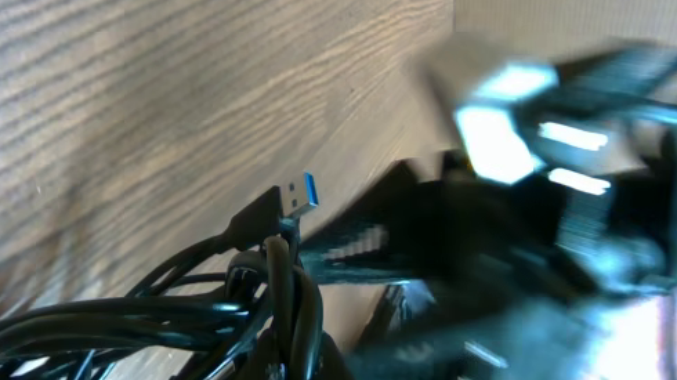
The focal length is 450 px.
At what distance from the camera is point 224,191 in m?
0.29

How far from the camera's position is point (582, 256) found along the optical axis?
0.16 metres

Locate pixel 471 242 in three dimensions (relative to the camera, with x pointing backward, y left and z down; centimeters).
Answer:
(-17.3, -5.0, 2.0)

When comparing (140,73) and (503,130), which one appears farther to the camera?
(140,73)

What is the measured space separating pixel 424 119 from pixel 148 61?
1.854 ft

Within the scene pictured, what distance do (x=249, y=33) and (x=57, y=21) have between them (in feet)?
0.44

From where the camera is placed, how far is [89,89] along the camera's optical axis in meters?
0.19

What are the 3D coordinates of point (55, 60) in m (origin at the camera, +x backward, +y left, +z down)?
(-0.175, 0.116, -0.054)

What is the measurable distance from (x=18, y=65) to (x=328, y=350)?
6.48 inches

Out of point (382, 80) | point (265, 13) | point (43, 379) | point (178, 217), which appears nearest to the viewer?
point (43, 379)

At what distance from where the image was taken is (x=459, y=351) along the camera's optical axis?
15.3 centimetres

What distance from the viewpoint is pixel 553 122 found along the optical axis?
0.435 feet

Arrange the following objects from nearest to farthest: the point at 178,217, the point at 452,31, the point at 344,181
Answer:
the point at 178,217 → the point at 344,181 → the point at 452,31

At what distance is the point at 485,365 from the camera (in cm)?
15.7

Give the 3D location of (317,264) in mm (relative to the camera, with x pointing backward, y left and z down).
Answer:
(-198, 10, 33)

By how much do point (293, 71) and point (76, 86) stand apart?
0.19 metres

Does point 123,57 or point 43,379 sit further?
point 123,57

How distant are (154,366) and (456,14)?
0.78 meters

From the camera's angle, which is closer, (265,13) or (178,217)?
(178,217)

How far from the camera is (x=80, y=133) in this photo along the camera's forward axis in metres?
0.19

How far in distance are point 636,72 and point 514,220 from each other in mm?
60

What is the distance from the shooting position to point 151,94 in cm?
22.3

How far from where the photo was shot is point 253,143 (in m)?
0.31
